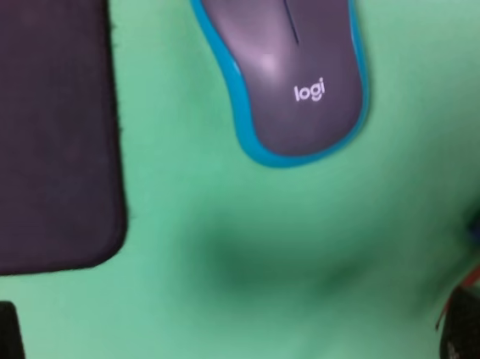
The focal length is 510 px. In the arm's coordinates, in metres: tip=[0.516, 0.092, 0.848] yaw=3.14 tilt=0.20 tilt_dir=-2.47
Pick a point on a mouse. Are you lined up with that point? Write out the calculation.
Mouse: pixel (290, 55)
Spot straight below the gripper: (182, 212)
Error right in the image ≈ 0.035 m
Error up in the image ≈ 0.063 m
Image right, in the arm's axes = (cos(yaw), sin(yaw)) = (cos(3.14), sin(3.14)) = (-1.000, 0.002)
Image up, in the arm's axes = (-sin(yaw), cos(yaw)) = (-0.002, -1.000)
Move = error right × image right + error up × image up = 0.035 × (-1.000, 0.002) + 0.063 × (-0.002, -1.000) = (-0.035, -0.063) m
Goal = tip + move = (0.516, 0.092) + (-0.035, -0.063) = (0.481, 0.029) m
Distance to move = √((-0.035)² + (-0.063)²) = 0.072 m
Lined up (within 0.02 m)? 0.072 ≥ 0.02, so no
